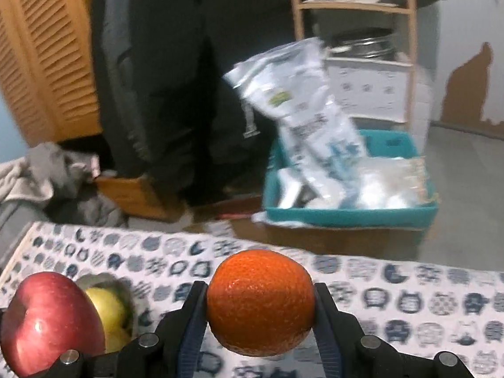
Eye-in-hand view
Query: Which horizontal direction in the frame leads the top red apple to the orange at (261, 293)?
(A) left
(B) right
Result: B
Query: Would a 9 cm gap between the fingers be wide enough for the orange at (261, 293)?
(A) Yes
(B) No
Result: A
